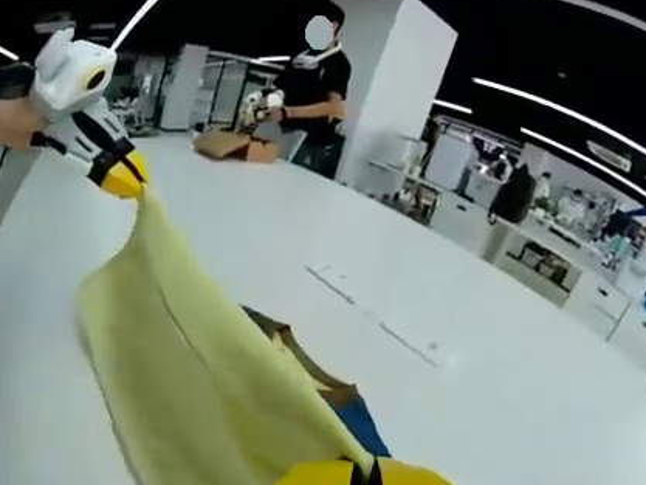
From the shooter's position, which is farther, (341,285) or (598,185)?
(598,185)

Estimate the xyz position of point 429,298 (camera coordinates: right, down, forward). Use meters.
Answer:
(0.197, 0.100, 0.574)

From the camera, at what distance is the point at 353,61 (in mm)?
2597

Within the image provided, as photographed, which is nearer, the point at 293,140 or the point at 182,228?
the point at 182,228

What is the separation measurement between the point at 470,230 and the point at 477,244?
0.111 m

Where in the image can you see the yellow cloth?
[192, 383]

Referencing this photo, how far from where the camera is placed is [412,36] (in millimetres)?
2438

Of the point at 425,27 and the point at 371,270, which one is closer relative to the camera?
the point at 371,270

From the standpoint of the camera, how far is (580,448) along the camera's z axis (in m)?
0.270

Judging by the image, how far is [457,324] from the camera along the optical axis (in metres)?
0.510

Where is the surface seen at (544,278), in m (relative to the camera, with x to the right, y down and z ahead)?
(2.831, 0.349, 3.507)

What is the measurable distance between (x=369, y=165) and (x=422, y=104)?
83.9 cm

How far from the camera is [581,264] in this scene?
1712 millimetres

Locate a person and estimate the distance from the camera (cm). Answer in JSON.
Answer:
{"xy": [304, 81], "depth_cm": 150.7}

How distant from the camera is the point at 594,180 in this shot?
4.178 m

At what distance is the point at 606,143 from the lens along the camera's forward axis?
3.682 meters

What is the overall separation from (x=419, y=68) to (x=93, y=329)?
123.58 inches

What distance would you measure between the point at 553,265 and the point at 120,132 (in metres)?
4.604

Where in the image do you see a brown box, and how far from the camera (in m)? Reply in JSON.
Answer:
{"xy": [223, 143], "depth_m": 1.299}

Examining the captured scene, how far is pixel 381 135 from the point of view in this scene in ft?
9.226
